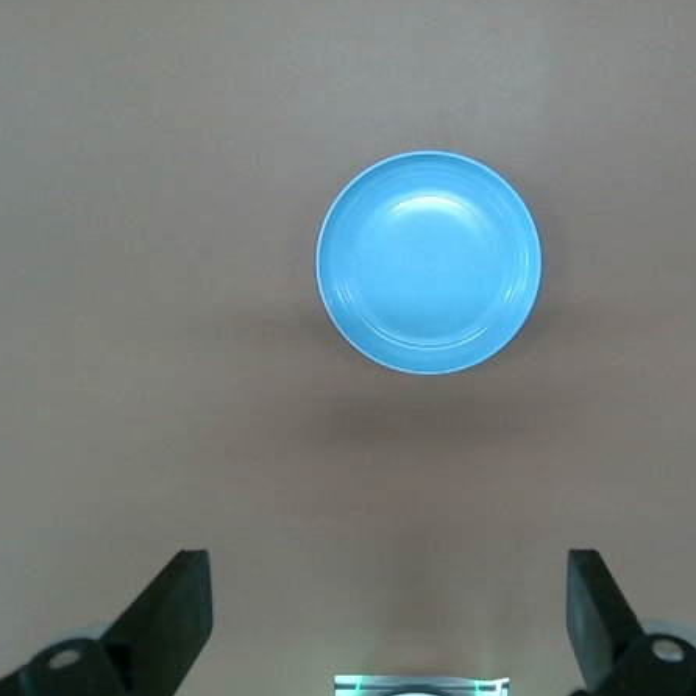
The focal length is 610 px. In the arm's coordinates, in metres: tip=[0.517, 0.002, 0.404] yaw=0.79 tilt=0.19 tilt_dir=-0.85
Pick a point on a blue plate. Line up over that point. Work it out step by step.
Blue plate: at (428, 262)
Spot straight below the gripper: (422, 280)
Error right in the picture ≈ 0.006 m
Error up in the picture ≈ 0.016 m
Picture right, in the arm's axes = (cos(yaw), sin(yaw)) = (cos(0.79), sin(0.79)) = (0.704, 0.710)
Picture up, in the arm's axes = (-sin(yaw), cos(yaw)) = (-0.710, 0.704)
Move = error right · picture right + error up · picture up = 0.006 · (0.704, 0.710) + 0.016 · (-0.710, 0.704) = (-0.007, 0.016) m
Goal = tip + move = (0.517, 0.002) + (-0.007, 0.016) = (0.510, 0.018) m
Length of the move = √((-0.007)² + 0.016²) = 0.017 m
Lined up before moving (within 0.02 m)? 0.017 < 0.02, so yes
